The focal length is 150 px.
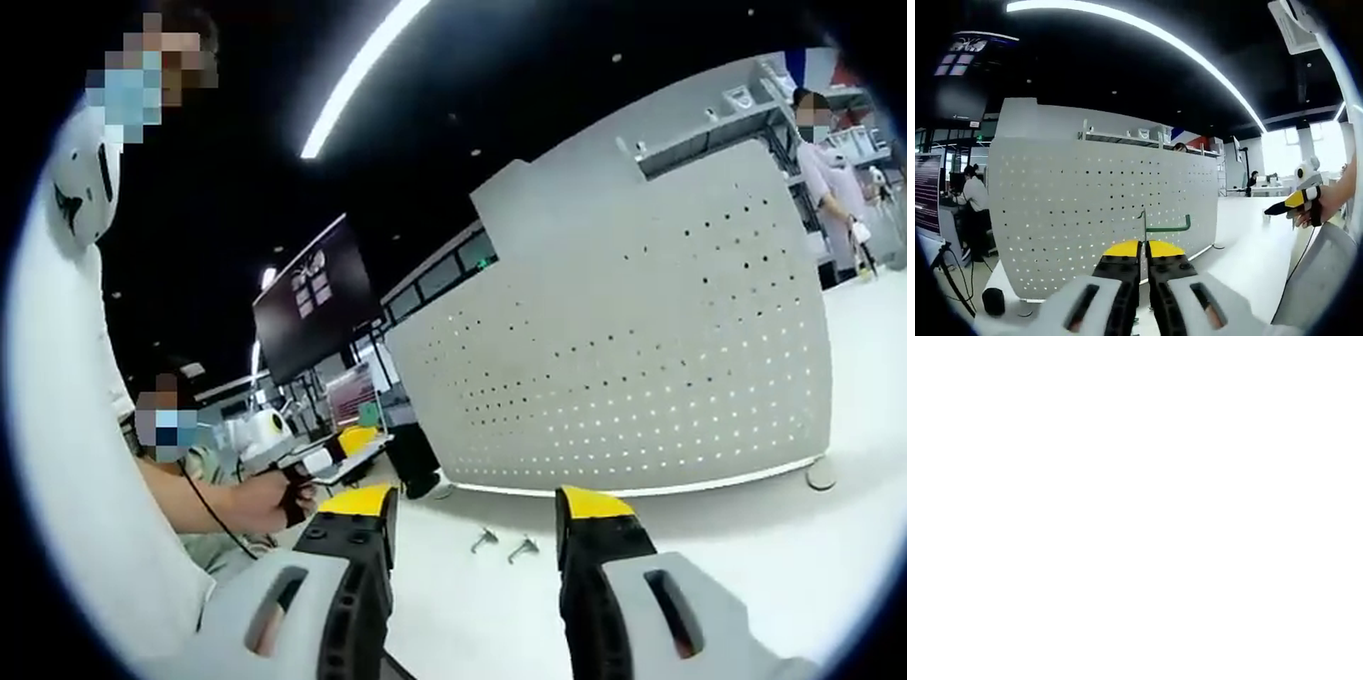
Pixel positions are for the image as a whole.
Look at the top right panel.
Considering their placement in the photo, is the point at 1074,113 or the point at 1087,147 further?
the point at 1074,113

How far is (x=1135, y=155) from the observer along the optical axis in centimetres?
34.6

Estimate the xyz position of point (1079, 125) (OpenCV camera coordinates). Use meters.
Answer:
(-1.211, -0.892, 2.655)

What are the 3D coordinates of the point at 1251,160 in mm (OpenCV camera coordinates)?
(4204, -389, 4502)

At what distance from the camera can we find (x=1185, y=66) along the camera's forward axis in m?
1.92

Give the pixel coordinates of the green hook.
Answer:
(1165, 230)

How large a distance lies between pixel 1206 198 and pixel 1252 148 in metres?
5.80

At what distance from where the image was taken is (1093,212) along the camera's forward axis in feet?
0.92

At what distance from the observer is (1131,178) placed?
1.097 feet

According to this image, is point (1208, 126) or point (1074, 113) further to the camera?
point (1208, 126)

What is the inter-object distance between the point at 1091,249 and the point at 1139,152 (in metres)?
0.24

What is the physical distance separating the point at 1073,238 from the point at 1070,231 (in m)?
0.01

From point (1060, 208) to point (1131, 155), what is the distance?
0.20 m

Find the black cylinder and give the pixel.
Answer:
(993, 300)

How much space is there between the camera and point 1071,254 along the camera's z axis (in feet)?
0.80

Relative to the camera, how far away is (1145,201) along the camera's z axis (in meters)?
0.35

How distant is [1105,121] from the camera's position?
296.1 cm

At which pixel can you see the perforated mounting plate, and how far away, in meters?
(1055, 210), 0.240 meters

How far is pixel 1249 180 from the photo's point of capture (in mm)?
1862
